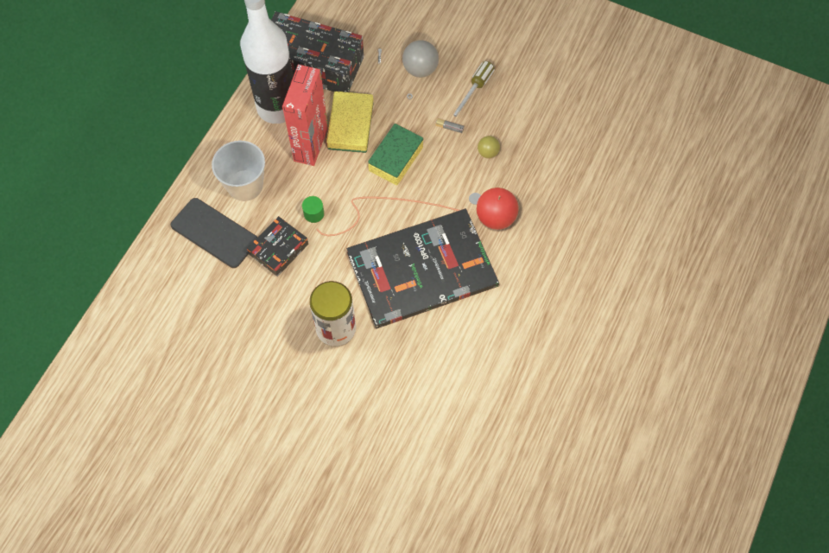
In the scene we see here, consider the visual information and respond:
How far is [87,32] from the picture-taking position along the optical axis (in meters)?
2.659

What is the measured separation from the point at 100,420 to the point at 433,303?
0.559 meters

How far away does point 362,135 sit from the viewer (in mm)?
1723

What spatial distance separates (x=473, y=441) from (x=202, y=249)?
562 millimetres

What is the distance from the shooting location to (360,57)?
1.797 m

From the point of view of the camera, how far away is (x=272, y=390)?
5.116 feet

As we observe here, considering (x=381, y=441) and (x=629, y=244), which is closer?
(x=381, y=441)

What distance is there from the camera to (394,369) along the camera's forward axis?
1.575m

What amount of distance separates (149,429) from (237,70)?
1.339m

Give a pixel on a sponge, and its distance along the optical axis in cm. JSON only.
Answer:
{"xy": [350, 122], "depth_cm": 173.4}

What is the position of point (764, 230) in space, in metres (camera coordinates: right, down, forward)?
(0.603, -0.080, 1.681)

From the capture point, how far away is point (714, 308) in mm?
1622

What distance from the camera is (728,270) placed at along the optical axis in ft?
5.414

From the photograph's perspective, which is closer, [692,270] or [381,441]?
[381,441]

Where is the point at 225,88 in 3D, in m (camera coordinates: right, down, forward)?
(-0.500, -0.498, 2.588)

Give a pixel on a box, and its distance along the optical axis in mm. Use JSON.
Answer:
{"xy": [277, 246], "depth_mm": 1633}

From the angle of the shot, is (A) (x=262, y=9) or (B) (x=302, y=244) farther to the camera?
(B) (x=302, y=244)

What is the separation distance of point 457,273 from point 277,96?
1.438 ft

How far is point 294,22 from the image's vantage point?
1774 millimetres
